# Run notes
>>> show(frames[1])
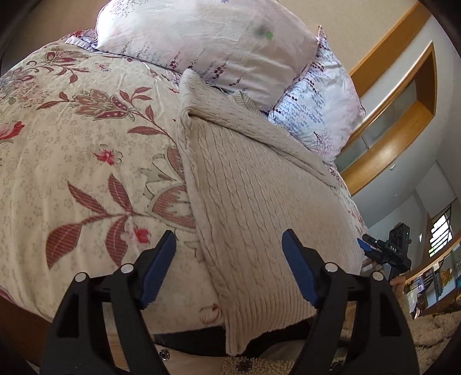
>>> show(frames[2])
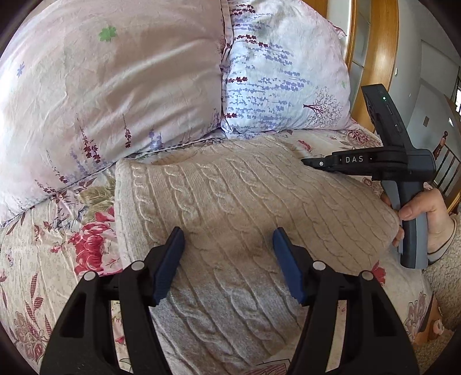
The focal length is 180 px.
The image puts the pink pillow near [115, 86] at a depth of 15 centimetres.
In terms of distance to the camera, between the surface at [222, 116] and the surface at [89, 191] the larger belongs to the surface at [222, 116].
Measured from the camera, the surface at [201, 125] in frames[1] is 22 centimetres away.
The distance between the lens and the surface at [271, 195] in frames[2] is 14 centimetres.
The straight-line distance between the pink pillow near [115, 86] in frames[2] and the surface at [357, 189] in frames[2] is 30 centimetres.
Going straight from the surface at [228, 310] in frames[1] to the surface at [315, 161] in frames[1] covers 44 centimetres.
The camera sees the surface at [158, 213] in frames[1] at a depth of 13 centimetres.
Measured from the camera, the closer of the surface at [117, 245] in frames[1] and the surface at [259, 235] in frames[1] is the surface at [117, 245] in frames[1].
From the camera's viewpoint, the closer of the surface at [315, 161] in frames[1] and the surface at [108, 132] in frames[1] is the surface at [108, 132] in frames[1].
